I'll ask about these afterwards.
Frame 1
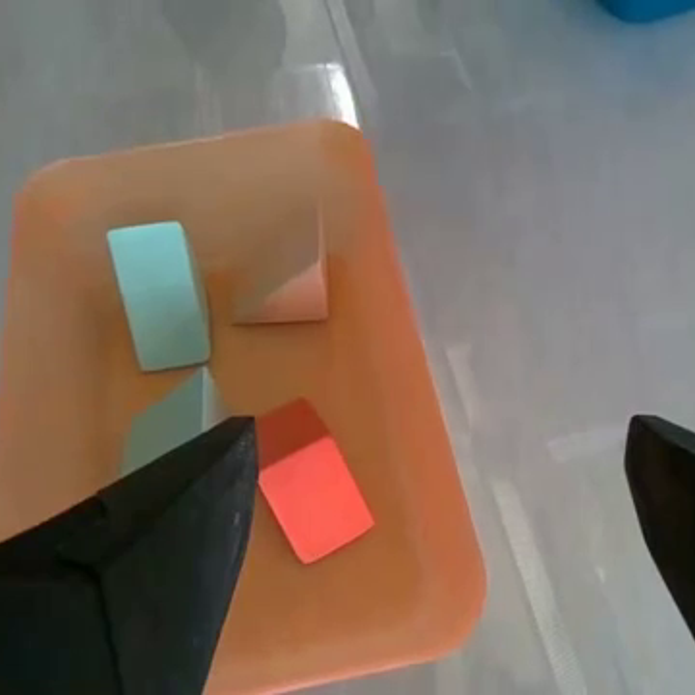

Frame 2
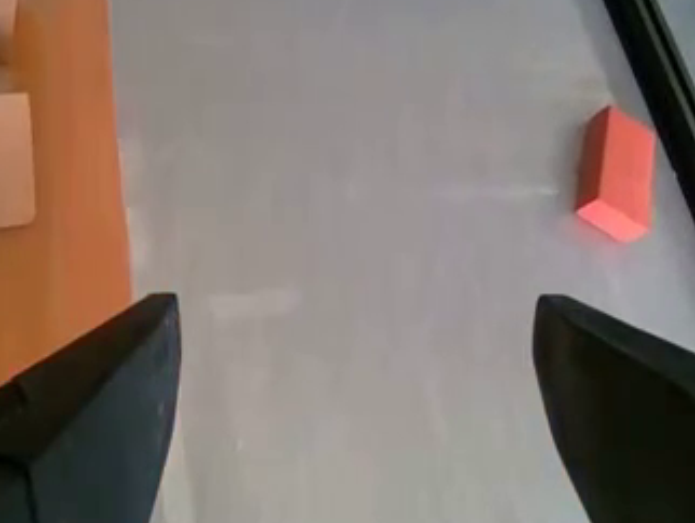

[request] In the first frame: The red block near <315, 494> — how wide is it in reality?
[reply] About 3.0 cm.
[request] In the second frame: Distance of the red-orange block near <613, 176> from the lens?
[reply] Its depth is about 32.2 cm.
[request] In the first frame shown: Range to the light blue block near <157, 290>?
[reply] Its depth is about 24.6 cm.
